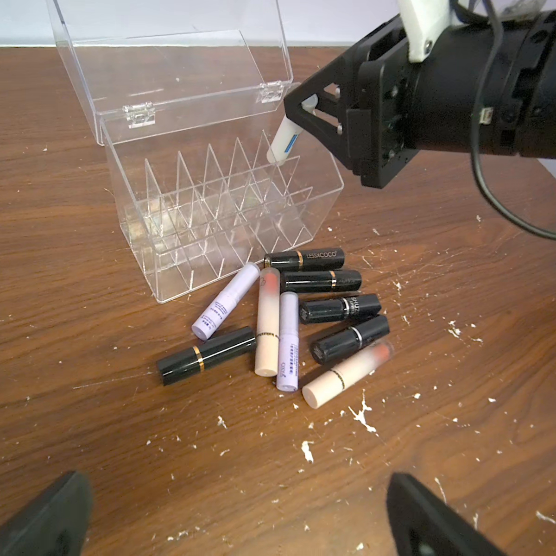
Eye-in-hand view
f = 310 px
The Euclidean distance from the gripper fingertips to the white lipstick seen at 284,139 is 26.5cm.
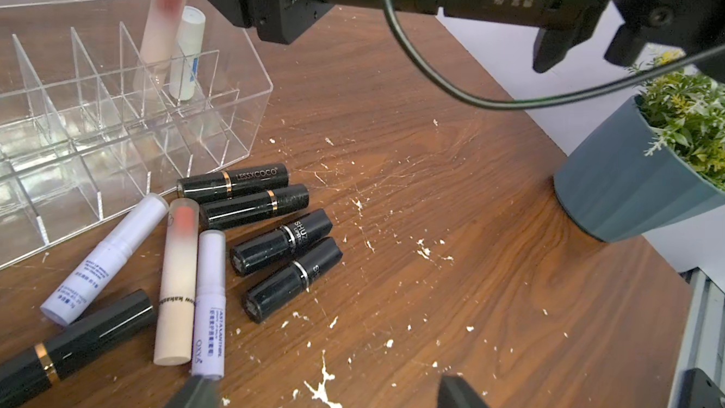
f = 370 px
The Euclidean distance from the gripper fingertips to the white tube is 25.1cm.
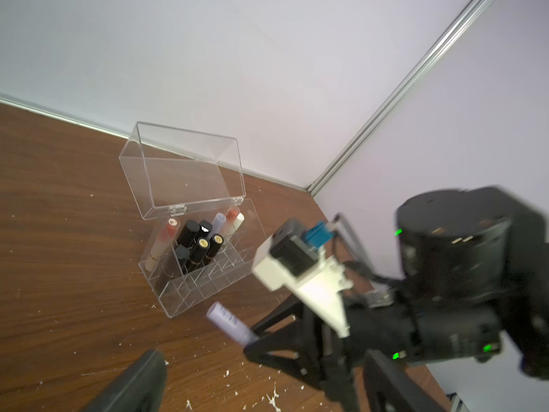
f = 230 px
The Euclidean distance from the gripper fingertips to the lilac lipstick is 15.2cm.
